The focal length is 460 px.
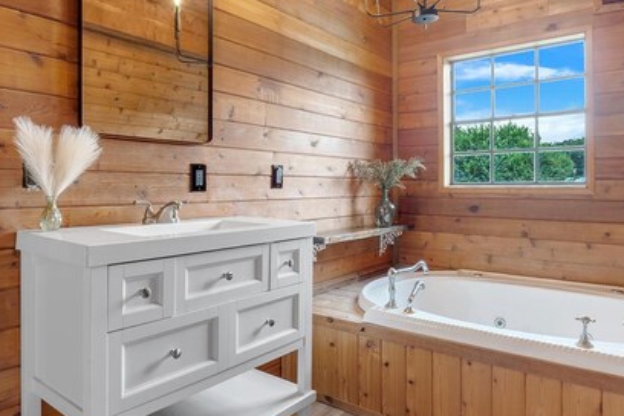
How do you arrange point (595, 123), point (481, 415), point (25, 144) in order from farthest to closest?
point (595, 123) → point (481, 415) → point (25, 144)

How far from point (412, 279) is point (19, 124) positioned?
2.13m

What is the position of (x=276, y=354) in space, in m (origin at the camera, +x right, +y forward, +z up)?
(-0.13, 1.78, -0.55)

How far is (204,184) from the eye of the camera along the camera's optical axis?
209cm

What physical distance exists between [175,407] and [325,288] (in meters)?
1.15

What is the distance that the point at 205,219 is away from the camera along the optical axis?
6.76 ft

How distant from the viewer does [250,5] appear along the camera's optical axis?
2274 millimetres

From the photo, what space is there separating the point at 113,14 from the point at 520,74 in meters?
2.36

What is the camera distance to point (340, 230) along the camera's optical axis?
288 cm

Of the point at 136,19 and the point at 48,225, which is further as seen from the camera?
the point at 136,19

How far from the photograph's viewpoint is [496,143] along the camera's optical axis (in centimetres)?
297

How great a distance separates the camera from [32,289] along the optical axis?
149 cm

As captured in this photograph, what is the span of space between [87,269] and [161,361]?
372mm

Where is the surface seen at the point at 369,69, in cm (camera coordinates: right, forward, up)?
(39, 306, 93)

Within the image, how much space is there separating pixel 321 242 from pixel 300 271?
564 mm

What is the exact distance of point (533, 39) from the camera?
2678 mm

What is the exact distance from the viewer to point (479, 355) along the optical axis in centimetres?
180

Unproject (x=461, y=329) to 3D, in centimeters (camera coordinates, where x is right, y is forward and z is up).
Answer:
(61, 186, -49)

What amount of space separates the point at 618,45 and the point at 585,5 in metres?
0.30

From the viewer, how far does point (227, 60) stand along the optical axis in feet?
7.11

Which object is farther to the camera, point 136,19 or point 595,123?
point 595,123

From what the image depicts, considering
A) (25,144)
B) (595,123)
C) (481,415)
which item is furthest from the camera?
(595,123)

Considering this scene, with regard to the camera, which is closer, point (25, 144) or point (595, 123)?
point (25, 144)
